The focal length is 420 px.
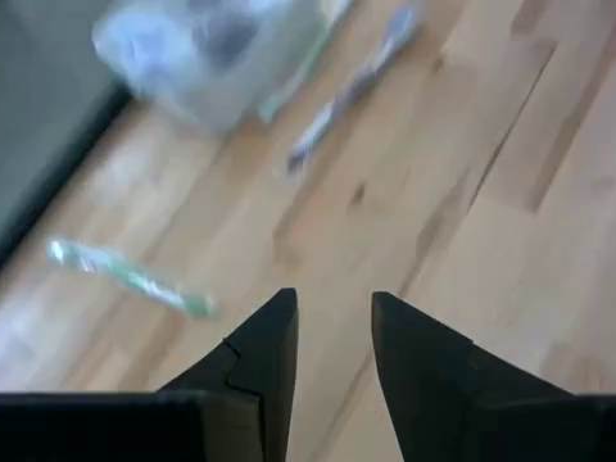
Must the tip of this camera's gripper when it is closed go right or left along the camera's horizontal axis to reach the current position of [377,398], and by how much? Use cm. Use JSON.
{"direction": "right", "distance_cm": 4.2}

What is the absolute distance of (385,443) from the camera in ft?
0.92

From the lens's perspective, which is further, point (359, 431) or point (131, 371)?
point (131, 371)

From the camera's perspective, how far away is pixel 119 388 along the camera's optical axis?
13.16 inches

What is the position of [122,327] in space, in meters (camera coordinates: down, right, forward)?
(0.084, -0.161, 0.353)

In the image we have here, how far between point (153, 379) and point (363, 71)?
0.33m

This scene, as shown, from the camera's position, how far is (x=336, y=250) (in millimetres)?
338

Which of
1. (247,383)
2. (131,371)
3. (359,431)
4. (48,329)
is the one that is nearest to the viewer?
(247,383)

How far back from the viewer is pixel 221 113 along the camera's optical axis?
0.37 meters

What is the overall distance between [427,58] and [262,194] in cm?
19.7

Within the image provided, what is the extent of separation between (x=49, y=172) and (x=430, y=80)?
386mm

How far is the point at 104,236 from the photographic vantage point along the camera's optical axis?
391 millimetres

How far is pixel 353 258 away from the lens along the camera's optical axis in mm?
333

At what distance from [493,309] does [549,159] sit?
12.9 cm

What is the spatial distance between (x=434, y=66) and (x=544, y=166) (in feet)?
0.44

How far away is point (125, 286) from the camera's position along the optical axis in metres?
0.37

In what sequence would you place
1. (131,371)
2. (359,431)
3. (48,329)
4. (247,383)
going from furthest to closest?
(48,329)
(131,371)
(359,431)
(247,383)

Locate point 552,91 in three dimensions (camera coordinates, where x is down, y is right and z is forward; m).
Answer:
(-0.115, 0.202, 0.348)

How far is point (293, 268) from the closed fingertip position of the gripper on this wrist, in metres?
0.23

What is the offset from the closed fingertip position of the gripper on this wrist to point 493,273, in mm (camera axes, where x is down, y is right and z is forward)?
(11, 128, 197)

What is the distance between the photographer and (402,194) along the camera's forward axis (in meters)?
0.34

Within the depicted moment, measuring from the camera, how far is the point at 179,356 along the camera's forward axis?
33.4 centimetres

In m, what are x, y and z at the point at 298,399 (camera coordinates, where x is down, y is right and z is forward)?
(0.124, -0.007, 0.303)

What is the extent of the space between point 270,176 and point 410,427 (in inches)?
12.34

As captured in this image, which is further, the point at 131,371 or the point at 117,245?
the point at 117,245

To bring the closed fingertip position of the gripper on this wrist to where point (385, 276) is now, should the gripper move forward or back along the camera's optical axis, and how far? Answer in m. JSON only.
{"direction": "forward", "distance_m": 0.213}

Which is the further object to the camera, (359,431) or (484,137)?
(484,137)
